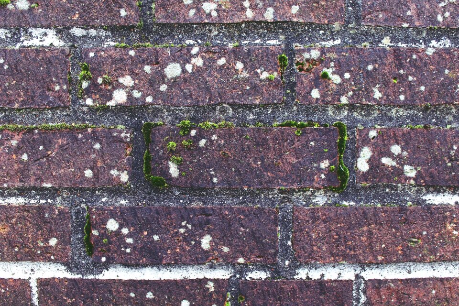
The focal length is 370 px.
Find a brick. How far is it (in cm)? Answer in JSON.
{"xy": [183, 75], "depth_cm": 40.5}
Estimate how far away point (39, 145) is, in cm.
41.2
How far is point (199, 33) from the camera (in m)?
0.407
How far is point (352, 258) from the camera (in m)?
0.420
